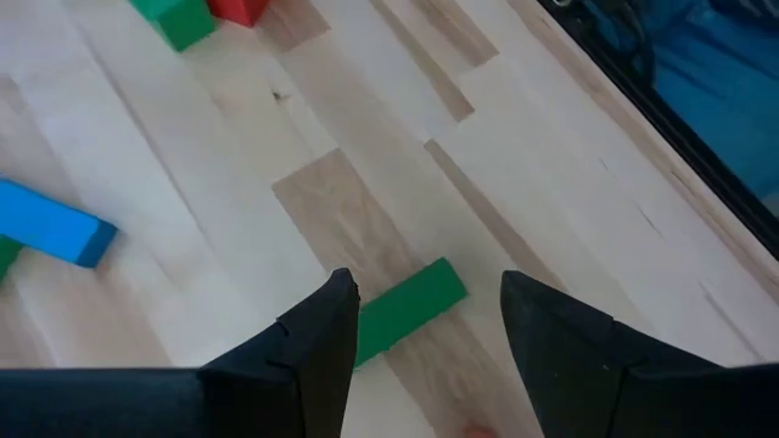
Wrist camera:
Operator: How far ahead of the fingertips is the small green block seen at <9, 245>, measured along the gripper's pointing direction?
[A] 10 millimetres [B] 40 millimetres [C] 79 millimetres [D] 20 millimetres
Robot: C
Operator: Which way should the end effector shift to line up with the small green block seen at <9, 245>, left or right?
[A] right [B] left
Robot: B
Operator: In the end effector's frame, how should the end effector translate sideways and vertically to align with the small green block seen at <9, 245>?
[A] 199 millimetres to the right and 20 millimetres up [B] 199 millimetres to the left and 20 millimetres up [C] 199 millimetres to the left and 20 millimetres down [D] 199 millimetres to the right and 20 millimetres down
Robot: C
